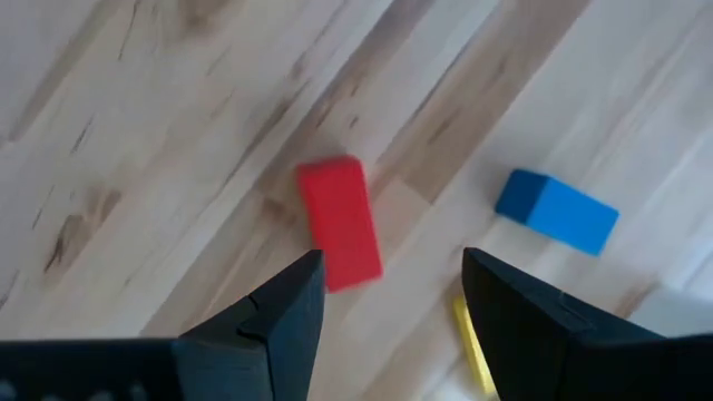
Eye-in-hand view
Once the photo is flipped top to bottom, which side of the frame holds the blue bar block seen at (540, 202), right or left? right
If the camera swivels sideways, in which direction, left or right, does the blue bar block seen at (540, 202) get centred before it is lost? right
